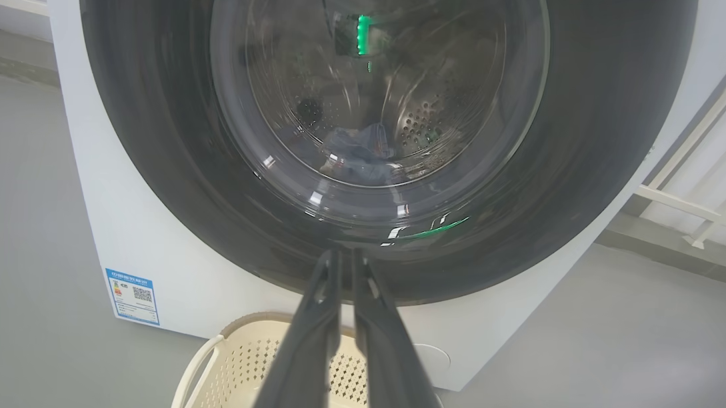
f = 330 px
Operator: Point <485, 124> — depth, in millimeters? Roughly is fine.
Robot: 349 millimetres.
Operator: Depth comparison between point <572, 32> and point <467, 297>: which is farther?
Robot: Point <467, 297>.
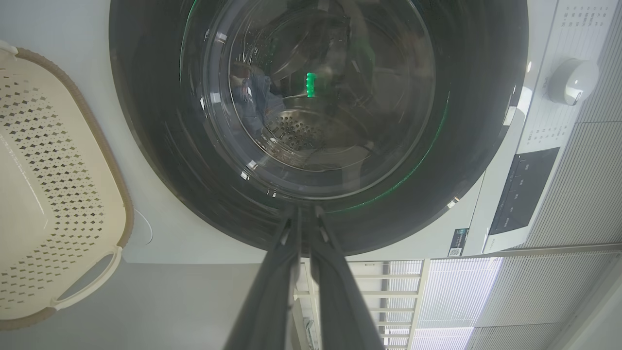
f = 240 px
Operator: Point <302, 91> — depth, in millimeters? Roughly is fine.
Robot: 363 millimetres.
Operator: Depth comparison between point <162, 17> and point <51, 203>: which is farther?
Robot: Point <51, 203>.
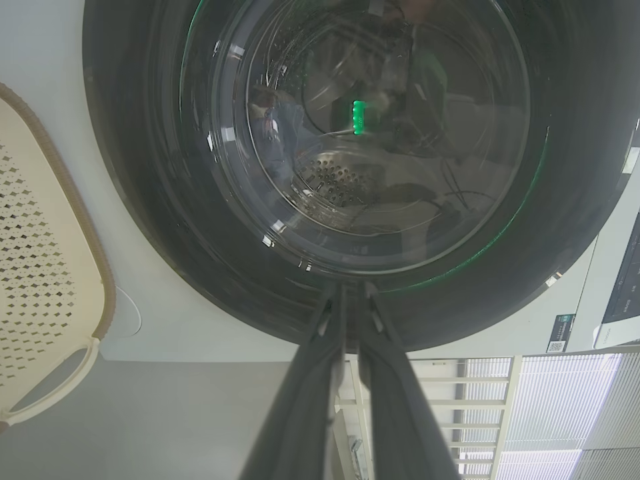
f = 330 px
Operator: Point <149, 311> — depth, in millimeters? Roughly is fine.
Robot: 460 millimetres.
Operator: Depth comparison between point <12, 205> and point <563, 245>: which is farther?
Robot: Point <12, 205>.
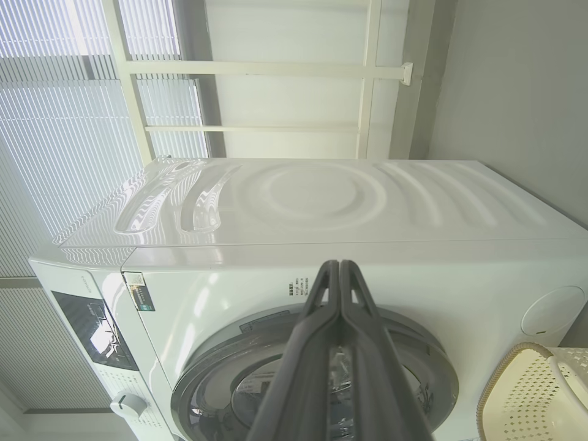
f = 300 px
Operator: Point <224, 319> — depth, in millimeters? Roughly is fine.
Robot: 434 millimetres.
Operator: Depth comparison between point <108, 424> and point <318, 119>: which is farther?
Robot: Point <108, 424>.
